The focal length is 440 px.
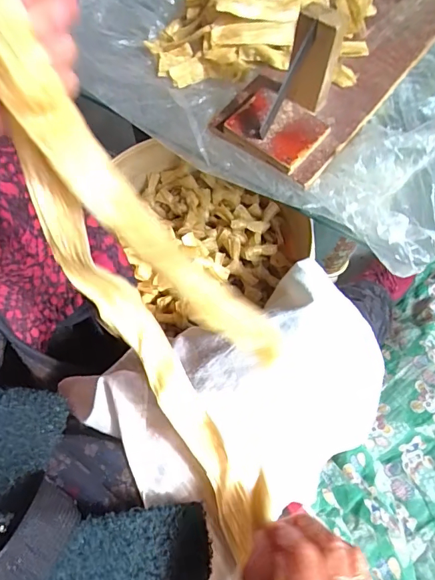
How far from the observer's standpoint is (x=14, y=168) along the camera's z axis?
0.417 m

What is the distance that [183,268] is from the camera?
0.232m

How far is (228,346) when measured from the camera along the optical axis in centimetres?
39.5

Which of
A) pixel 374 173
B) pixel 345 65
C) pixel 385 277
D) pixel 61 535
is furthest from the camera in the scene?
pixel 385 277

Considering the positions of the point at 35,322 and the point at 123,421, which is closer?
the point at 123,421

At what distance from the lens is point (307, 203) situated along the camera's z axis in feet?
1.343

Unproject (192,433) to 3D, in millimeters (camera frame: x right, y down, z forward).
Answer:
(-17, 98, 302)

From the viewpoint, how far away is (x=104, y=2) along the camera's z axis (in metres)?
0.496

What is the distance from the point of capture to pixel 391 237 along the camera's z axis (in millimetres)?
384

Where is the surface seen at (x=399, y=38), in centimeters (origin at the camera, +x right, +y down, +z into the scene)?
(20.0, -27.6, 47.7)

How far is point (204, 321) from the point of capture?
26.0 centimetres

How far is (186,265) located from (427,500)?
0.611 metres

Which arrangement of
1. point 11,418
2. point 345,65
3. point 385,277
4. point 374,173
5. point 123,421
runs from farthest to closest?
point 385,277
point 345,65
point 374,173
point 123,421
point 11,418

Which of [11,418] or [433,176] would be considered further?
[433,176]

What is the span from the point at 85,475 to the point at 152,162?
1.453 ft

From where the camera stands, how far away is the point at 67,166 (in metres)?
0.210

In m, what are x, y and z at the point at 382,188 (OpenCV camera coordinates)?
(0.146, -0.090, 0.387)

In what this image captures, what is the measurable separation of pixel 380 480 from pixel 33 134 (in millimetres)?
661

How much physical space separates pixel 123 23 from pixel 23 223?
262 mm

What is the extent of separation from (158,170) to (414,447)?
0.549m

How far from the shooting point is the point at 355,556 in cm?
25.1

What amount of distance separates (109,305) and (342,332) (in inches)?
11.03

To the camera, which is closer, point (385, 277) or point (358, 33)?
point (358, 33)
